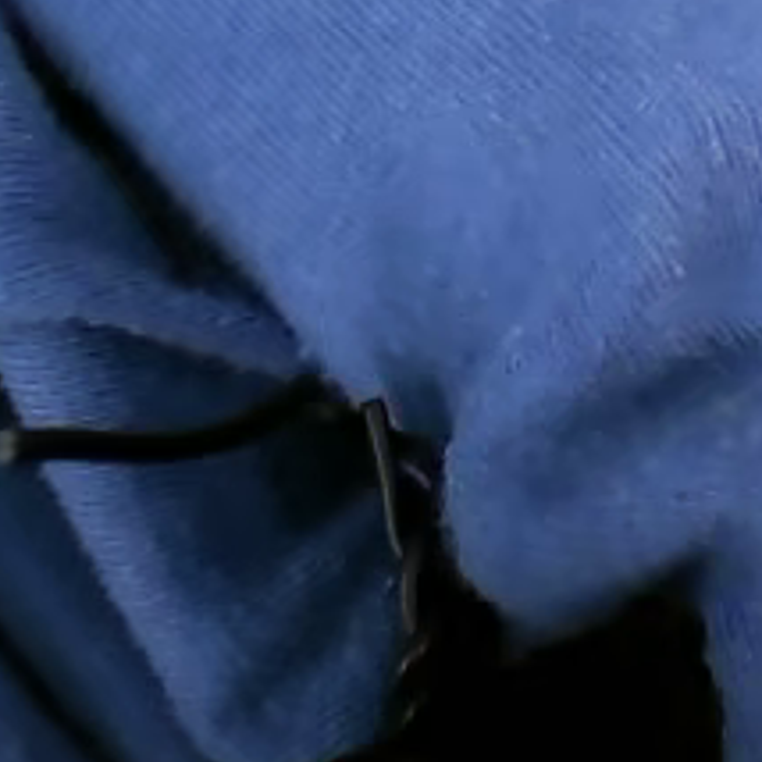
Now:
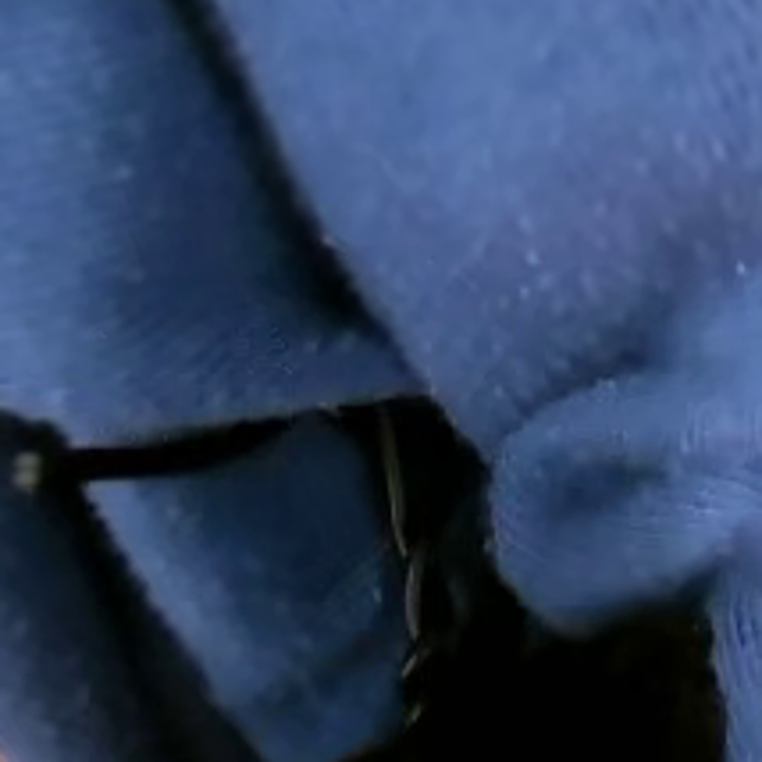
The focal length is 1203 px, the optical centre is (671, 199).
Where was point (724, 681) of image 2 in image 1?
moved
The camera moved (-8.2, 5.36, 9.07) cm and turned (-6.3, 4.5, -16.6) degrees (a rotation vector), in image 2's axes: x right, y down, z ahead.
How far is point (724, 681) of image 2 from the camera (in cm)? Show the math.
Same point in image 1: it moved, so can't triangulate
Depth ~ 8.6 cm
